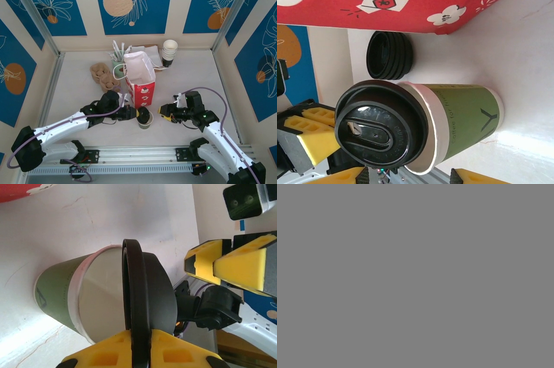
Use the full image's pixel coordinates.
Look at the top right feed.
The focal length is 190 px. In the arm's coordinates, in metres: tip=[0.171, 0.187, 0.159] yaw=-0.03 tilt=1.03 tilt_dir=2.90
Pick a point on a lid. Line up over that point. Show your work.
Lid: pixel (380, 129)
Going straight down, the gripper lands at: (548, 122)
Gap right in the picture ≈ -0.062 m
Gap up in the picture ≈ 0.000 m
Picture right, in the arm's axes = (cos(yaw), sin(yaw)) = (cos(-0.03), sin(-0.03)) = (1.000, -0.030)
Picture up, in the arm's axes = (-sin(yaw), cos(yaw)) = (0.030, 1.000)
Move = gap right · picture right + gap up · picture up = -0.062 · (1.000, -0.030) + 0.000 · (0.030, 1.000) = (-0.062, 0.002) m
New position = tip + move = (0.171, 0.187) + (-0.062, 0.002) = (0.109, 0.189) m
Length of the move = √((-0.062)² + 0.002²) = 0.062 m
Lined up before moving (within 0.02 m)? 0.062 ≥ 0.02, so no
